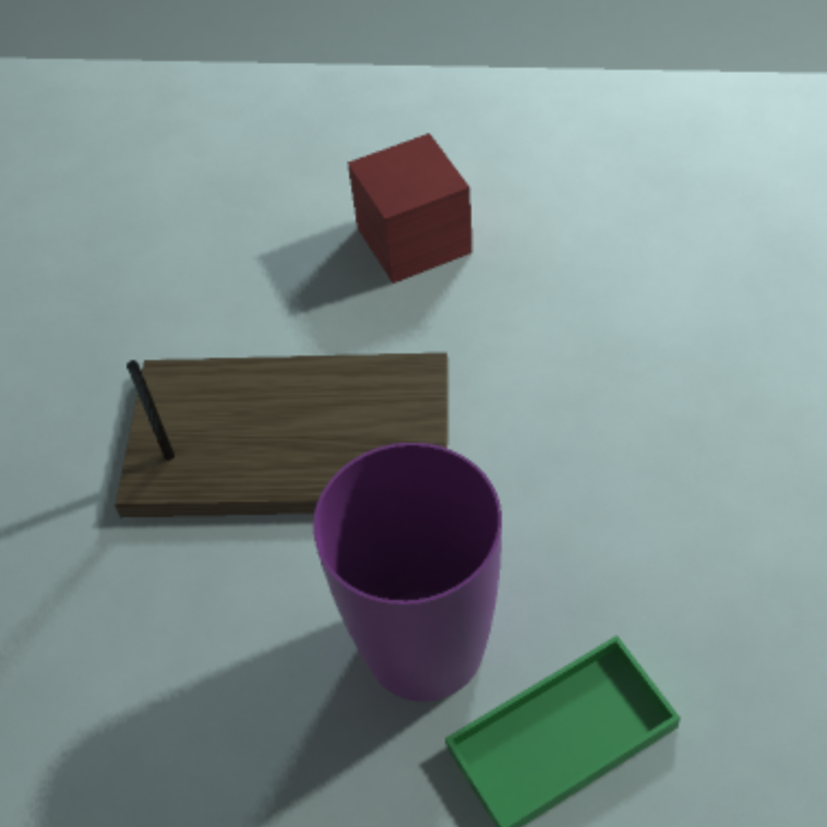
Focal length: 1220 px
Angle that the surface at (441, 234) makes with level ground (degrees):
90
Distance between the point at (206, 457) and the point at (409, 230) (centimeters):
14.9
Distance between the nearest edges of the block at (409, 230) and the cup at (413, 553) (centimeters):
17.2
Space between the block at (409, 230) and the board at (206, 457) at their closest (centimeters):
5.4
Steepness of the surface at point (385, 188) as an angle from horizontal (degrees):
0
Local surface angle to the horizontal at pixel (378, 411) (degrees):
0
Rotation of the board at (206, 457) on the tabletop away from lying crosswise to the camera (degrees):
1
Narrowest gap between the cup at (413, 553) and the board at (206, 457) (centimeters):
3.9
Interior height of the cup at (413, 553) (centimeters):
9.4
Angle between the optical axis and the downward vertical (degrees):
37
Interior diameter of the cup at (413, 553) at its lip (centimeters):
6.3
